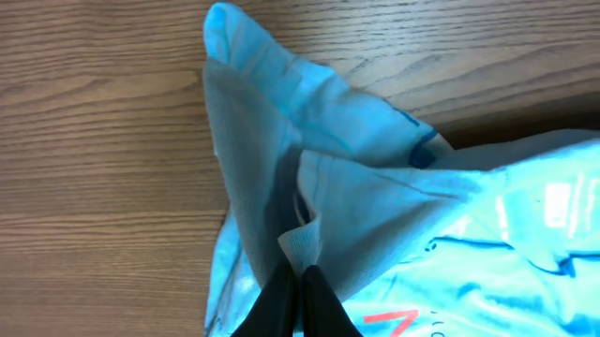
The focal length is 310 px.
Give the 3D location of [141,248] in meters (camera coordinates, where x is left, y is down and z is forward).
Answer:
(0.159, 0.079, 0.301)

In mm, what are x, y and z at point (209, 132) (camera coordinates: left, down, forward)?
(77, -31, 255)

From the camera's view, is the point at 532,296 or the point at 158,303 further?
the point at 158,303

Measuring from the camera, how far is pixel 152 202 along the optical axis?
28.2 centimetres

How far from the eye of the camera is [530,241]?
25.9 cm

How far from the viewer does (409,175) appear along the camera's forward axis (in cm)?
22.5

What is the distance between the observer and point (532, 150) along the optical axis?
220 mm

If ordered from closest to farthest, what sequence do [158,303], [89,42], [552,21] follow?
[552,21] → [89,42] → [158,303]

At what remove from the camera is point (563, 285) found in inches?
10.83

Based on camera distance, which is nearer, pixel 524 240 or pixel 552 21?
pixel 552 21

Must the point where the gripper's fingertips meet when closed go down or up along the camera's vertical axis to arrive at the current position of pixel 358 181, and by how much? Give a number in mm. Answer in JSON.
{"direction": "up", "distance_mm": 25}

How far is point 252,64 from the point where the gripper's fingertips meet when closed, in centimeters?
17.6

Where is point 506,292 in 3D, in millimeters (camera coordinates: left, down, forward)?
(-193, 116, 283)

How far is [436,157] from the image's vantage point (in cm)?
24.1

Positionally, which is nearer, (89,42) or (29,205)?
(89,42)

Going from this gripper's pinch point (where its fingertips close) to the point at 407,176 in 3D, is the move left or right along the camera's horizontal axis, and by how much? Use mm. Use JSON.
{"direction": "right", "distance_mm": 80}

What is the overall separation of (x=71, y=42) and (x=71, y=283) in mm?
247

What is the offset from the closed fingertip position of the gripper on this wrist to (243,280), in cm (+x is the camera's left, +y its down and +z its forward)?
(4.8, 6.1, 16.5)

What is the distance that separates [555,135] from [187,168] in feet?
0.973

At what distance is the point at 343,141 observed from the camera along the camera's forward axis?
0.237 m

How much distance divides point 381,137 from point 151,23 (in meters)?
0.194

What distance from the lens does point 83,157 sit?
0.884ft

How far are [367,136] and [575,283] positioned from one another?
0.781 feet

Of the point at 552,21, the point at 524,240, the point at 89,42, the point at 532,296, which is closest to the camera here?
the point at 552,21

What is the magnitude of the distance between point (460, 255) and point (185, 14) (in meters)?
0.301

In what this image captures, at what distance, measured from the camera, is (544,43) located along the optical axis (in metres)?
0.217

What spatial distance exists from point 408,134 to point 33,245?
378 mm
